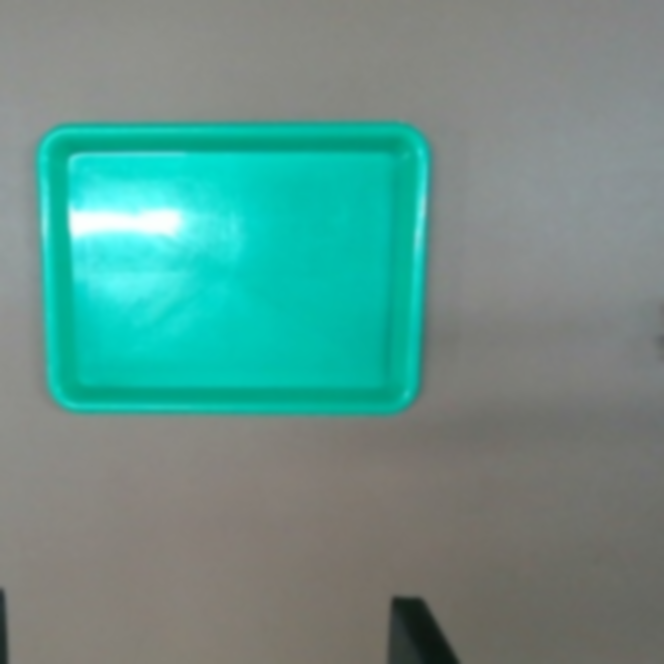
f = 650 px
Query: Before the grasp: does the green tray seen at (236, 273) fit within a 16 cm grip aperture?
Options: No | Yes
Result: No
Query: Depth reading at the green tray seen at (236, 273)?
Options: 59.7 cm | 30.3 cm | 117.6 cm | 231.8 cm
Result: 59.7 cm
